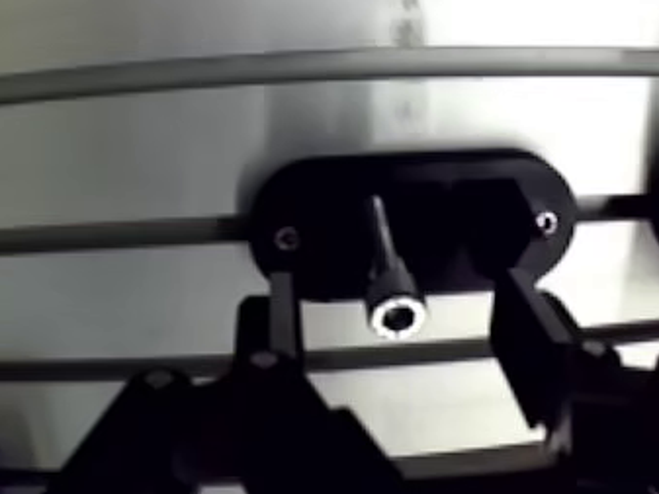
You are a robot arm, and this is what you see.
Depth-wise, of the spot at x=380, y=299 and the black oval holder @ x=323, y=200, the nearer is the spot at x=380, y=299.
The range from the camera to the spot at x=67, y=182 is 223mm.
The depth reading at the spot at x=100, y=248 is 234mm.
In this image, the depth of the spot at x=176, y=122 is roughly 220mm.
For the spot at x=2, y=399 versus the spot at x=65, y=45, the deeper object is the spot at x=2, y=399.
